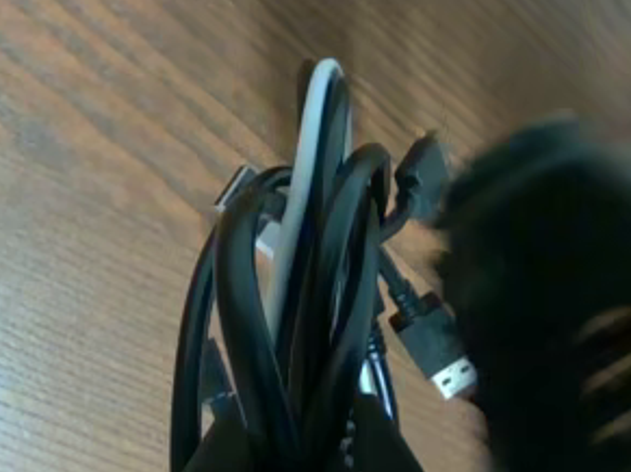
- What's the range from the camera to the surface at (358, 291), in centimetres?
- about 9.8 cm
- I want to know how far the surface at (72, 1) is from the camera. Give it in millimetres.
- about 231 mm
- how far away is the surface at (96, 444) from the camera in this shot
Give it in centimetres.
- about 27.2 cm
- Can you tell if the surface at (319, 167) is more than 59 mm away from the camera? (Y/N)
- Y
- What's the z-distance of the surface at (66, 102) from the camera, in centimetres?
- about 23.8 cm
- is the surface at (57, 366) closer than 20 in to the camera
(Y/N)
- Y
